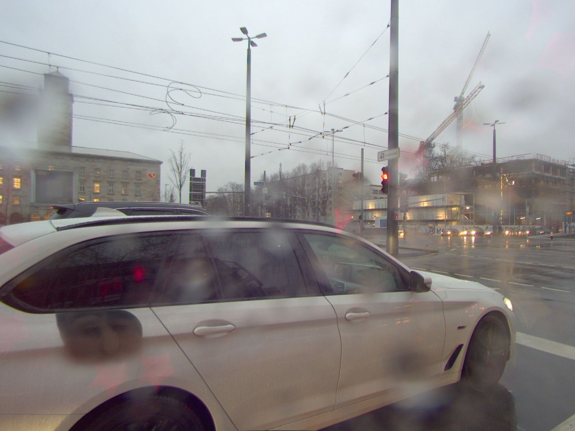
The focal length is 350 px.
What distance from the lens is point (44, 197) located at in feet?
151

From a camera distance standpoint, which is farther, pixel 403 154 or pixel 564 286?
pixel 403 154

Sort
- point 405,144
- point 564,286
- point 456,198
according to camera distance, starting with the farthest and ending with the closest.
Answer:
point 456,198
point 405,144
point 564,286

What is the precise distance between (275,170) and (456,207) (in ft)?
215

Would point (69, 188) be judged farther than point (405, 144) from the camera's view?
Yes

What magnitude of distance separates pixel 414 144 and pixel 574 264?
6.58 m

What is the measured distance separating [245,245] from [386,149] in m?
13.5

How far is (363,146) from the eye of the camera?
15110 mm

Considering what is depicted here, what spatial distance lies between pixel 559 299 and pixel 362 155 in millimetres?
9493

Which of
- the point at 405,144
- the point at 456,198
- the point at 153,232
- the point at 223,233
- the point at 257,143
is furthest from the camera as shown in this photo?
the point at 456,198

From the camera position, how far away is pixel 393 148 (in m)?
14.5

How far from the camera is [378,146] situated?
49.3 ft

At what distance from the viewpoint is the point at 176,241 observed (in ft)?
6.78

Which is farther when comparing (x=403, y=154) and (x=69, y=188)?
(x=69, y=188)

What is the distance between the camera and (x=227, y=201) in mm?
2255

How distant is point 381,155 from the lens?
49.0 feet

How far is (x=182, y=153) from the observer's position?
887 inches

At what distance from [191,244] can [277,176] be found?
21.5 metres

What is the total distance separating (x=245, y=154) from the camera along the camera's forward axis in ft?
83.0

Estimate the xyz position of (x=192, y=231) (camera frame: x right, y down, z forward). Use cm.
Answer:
(-56, 9, 208)

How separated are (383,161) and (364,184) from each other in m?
1.22

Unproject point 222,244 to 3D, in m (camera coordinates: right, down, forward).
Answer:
(-0.40, 0.17, 2.19)

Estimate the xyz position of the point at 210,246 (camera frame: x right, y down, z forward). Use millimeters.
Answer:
(-471, 181, 2143)
